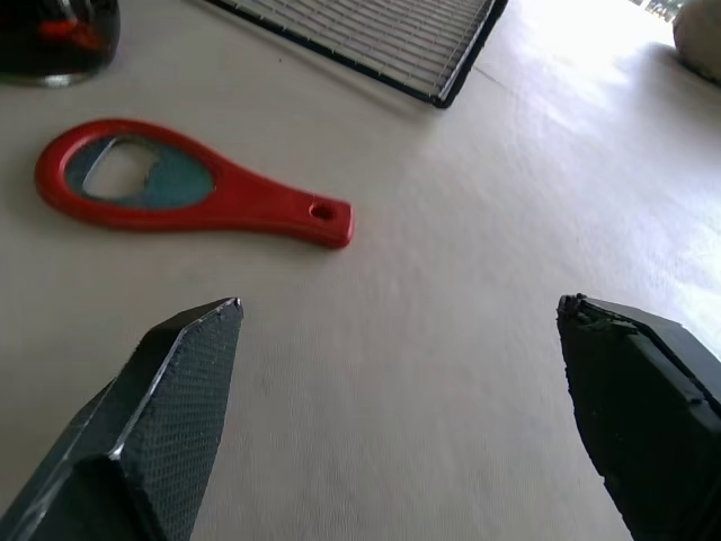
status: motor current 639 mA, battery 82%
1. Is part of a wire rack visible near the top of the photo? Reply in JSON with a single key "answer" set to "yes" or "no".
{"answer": "yes"}
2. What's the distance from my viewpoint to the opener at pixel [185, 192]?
14cm
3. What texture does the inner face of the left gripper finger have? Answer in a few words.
a fine grid of small bumps
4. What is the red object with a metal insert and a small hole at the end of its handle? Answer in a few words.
a bottle opener
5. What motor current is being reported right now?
The motor current is 639 mA.
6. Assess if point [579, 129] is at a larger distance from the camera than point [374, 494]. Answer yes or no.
yes
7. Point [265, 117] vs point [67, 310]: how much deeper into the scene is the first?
7cm
